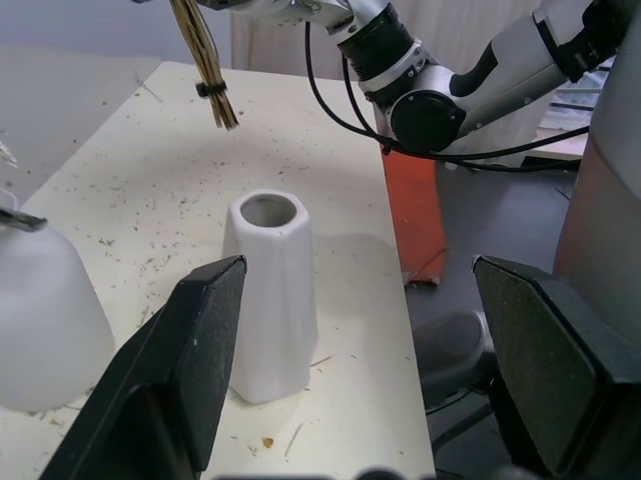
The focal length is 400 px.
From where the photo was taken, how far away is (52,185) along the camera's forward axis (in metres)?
0.423

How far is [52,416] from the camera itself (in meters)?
0.249

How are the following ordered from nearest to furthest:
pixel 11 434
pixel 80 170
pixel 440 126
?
1. pixel 11 434
2. pixel 440 126
3. pixel 80 170

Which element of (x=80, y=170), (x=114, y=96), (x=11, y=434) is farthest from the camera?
(x=114, y=96)

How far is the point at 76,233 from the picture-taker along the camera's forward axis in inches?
14.65

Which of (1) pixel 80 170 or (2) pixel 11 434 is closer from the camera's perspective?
(2) pixel 11 434

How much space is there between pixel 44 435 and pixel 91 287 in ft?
0.311

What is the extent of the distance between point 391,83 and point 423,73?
0.030 metres

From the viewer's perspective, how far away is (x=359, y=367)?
297 millimetres

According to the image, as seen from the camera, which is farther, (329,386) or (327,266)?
(327,266)

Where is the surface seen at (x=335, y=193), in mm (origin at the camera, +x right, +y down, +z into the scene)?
(16, -60, 467)

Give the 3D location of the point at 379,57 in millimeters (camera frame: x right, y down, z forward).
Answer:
(51, -165, 342)

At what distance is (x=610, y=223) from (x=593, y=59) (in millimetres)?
125

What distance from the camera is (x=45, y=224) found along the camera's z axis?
0.217m

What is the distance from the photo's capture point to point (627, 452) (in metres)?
0.059

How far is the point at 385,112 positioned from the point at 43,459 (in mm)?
374

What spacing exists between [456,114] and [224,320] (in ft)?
1.050

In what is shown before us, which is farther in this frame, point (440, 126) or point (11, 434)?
point (440, 126)

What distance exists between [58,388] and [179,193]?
245 mm

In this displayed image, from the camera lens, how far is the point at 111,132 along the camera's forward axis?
52.2cm

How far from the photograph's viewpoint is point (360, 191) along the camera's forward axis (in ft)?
1.564

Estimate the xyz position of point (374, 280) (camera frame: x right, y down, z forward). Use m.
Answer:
(0.049, 0.034, 0.368)

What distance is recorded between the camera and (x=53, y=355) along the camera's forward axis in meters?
0.224
